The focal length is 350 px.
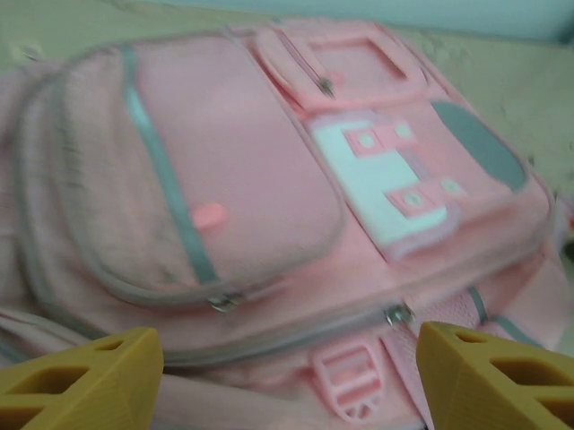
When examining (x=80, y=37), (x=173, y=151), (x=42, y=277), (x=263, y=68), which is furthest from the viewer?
(x=80, y=37)

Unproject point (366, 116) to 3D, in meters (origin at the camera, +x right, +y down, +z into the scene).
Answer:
(0.065, -0.077, 0.276)

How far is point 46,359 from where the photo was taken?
0.242 ft

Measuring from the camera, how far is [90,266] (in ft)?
0.550

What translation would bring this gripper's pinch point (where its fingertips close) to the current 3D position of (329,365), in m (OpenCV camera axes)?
(0.023, 0.046, 0.094)

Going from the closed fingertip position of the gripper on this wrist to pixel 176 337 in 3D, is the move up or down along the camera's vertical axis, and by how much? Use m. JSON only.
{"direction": "down", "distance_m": 0.025}

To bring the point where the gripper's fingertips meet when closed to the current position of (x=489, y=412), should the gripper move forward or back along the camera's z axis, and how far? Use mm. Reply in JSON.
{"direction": "back", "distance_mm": 30}

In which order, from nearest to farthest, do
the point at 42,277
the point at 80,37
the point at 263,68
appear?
the point at 42,277
the point at 263,68
the point at 80,37

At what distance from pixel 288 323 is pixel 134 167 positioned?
126 millimetres

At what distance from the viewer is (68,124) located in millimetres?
217

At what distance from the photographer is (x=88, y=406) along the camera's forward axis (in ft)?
0.204

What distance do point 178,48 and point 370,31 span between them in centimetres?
20.2

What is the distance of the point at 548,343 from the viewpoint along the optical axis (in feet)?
0.867

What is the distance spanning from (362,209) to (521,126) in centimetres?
38.7

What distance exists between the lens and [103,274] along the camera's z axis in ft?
0.545

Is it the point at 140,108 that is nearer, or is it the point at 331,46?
the point at 140,108

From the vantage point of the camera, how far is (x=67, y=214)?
18.3cm

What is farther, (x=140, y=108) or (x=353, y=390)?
(x=140, y=108)

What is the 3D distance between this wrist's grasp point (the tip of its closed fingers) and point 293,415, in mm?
102

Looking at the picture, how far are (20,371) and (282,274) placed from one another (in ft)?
0.430

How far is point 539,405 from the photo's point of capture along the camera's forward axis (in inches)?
2.19

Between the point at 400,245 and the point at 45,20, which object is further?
the point at 45,20

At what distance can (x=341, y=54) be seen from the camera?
0.330 m

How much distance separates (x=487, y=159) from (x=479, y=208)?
0.056 metres

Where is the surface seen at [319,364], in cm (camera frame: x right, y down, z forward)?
(1.9, 7.9, 18.6)

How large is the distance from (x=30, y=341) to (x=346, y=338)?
0.504ft

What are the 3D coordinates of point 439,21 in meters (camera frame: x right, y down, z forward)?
(0.284, -0.355, 0.636)
